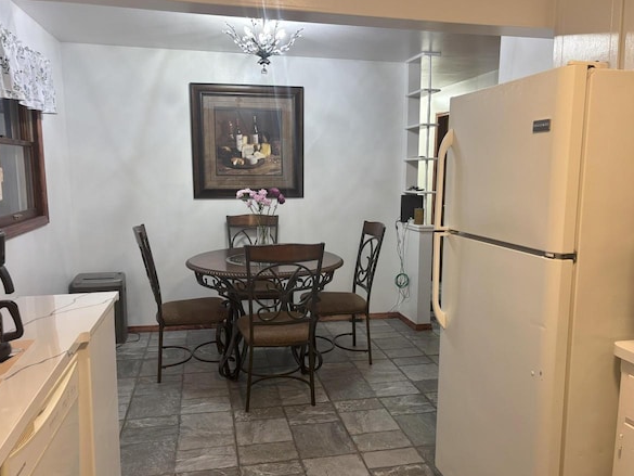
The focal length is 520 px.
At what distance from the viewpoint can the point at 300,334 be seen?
3.03 meters

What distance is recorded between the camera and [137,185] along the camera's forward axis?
435cm

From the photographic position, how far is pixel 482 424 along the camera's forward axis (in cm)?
190

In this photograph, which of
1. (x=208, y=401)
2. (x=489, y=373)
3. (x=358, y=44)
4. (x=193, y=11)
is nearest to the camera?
(x=489, y=373)

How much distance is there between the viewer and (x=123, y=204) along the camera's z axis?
4.35m

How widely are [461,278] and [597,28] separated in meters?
1.19

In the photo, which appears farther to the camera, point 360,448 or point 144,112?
point 144,112

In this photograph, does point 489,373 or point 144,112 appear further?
point 144,112

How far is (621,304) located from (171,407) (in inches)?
97.6

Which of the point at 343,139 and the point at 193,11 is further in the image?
the point at 343,139

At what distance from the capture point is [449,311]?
83.1 inches

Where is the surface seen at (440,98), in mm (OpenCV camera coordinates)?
(1508, -1705, 6303)

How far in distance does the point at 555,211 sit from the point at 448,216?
62 cm

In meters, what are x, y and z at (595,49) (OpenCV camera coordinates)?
(1.16, -0.78, 2.14)

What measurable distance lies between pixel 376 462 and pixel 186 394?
4.43 feet

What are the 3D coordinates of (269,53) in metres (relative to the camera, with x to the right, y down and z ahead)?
(-0.31, -1.21, 3.40)

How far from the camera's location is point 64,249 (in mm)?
4018

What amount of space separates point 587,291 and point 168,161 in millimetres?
3584

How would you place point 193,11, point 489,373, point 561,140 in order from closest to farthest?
point 561,140, point 489,373, point 193,11

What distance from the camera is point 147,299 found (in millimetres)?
4475

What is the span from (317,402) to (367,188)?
7.31 ft

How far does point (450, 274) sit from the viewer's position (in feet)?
6.86

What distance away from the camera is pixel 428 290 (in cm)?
456
